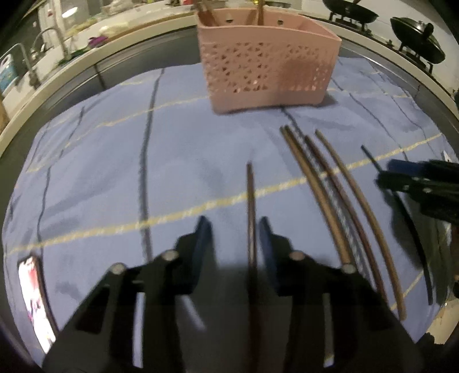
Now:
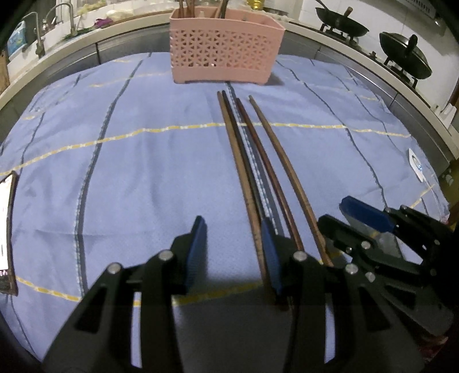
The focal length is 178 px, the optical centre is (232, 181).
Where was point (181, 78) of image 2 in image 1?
[223, 107]
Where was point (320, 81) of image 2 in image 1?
[360, 87]
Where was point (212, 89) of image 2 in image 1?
[270, 122]
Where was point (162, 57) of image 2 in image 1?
[182, 75]
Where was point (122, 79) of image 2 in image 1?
[142, 112]
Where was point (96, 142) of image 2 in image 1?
[140, 224]
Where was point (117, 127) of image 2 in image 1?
[164, 199]
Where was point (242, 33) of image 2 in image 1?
[298, 46]
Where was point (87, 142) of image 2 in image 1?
[125, 224]
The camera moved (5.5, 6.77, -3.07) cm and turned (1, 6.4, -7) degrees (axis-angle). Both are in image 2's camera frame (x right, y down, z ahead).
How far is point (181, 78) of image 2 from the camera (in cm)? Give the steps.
In image 1: (223, 107)
Lens distortion: too large to triangulate
Estimated depth ≈ 21.8 cm
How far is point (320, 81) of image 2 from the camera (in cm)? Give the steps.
In image 1: (360, 87)
Lens distortion: too large to triangulate
Estimated depth ≈ 32.0 cm
